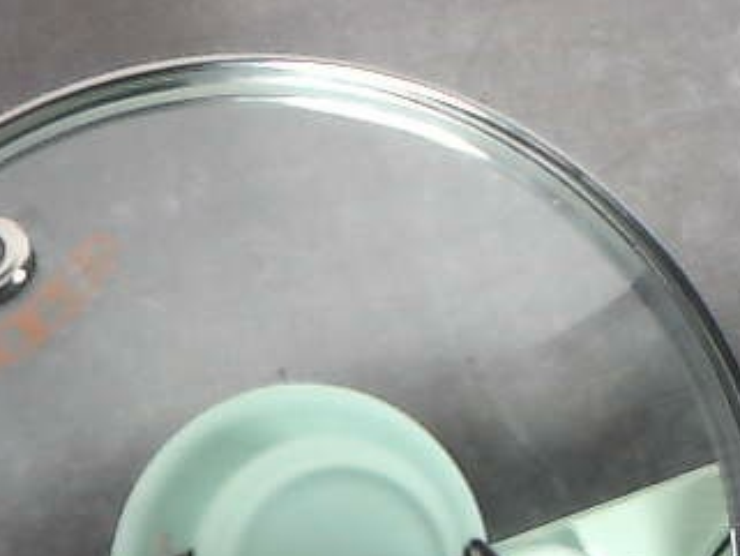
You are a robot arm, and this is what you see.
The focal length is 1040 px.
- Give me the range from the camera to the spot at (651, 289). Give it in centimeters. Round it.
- The spot at (651, 289) sits about 17 centimeters away.
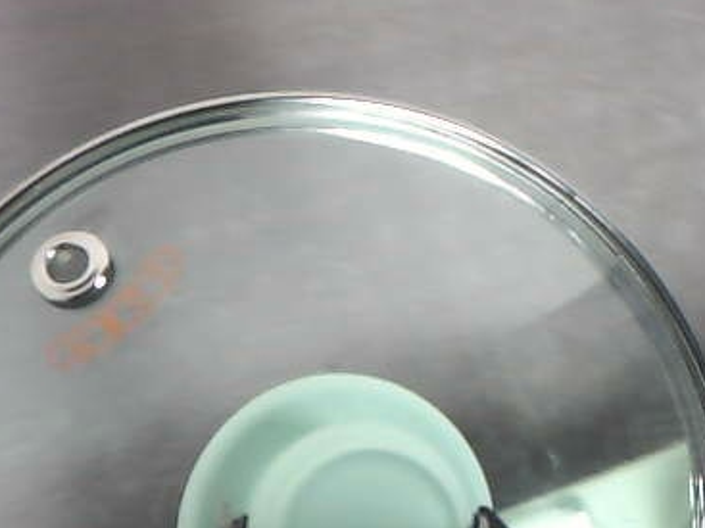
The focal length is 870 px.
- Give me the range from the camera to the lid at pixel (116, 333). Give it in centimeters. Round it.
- The lid at pixel (116, 333) sits about 39 centimeters away.
